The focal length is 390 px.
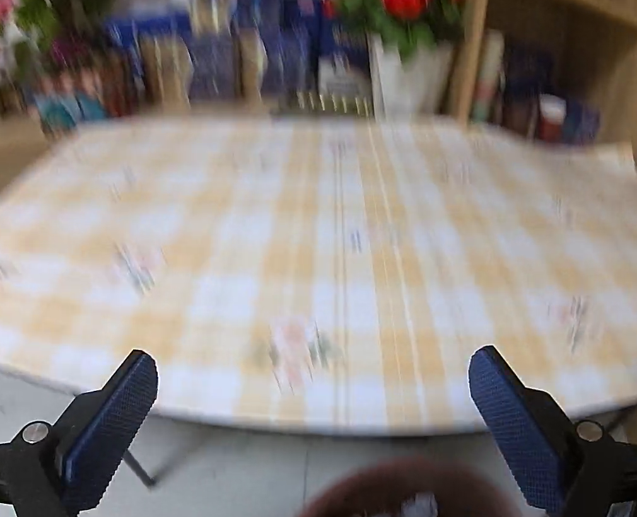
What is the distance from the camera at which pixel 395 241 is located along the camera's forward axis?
16.09 inches

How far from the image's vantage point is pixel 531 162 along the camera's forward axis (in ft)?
2.03

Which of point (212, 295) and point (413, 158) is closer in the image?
point (212, 295)

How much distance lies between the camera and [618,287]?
36.5cm

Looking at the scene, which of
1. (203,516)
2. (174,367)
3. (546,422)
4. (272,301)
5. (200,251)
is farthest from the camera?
(203,516)

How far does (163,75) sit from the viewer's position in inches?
31.39

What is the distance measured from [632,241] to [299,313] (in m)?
0.51

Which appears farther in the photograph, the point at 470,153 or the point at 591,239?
the point at 470,153

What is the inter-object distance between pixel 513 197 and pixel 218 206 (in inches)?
16.00

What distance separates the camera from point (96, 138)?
0.61 meters

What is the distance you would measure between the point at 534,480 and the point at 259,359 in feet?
0.78

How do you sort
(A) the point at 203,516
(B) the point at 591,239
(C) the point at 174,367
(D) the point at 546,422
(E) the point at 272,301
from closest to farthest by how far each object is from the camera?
1. (D) the point at 546,422
2. (C) the point at 174,367
3. (E) the point at 272,301
4. (B) the point at 591,239
5. (A) the point at 203,516

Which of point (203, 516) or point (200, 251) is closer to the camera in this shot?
point (200, 251)

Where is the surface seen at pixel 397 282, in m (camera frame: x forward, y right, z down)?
(0.360, 0.074, 0.022)

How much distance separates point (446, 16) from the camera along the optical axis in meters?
0.56

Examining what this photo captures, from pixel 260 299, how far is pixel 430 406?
0.549ft

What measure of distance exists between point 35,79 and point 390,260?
1.10 m

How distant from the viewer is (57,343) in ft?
0.89

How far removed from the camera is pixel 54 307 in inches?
11.87

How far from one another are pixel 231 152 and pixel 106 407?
20.90 inches

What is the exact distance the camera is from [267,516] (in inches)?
23.07

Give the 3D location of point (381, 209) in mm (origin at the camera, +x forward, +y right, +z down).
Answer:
(458, 75, -58)

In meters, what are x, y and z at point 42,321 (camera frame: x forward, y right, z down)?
(0.286, -0.251, 0.061)
